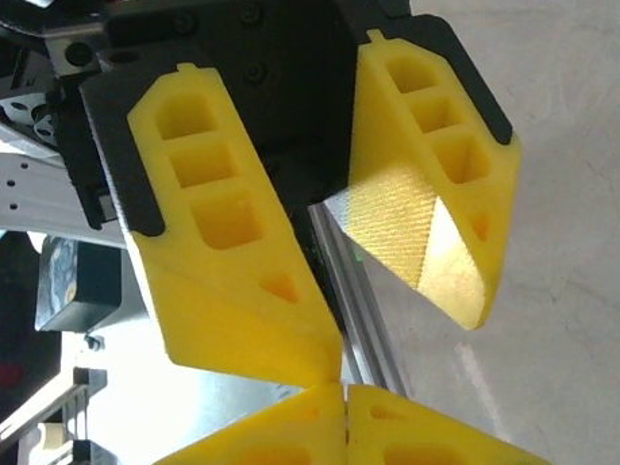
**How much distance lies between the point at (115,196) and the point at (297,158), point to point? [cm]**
Estimated: 7.1 centimetres.

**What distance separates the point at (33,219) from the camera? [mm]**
It's roughly 421 millimetres from the lens.

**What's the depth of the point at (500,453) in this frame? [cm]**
Approximately 6.7 centimetres.

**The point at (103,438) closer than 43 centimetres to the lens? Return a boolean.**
false

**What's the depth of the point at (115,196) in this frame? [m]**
Close to 0.093 metres.

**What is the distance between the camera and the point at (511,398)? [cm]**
Depth: 41.0 centimetres.

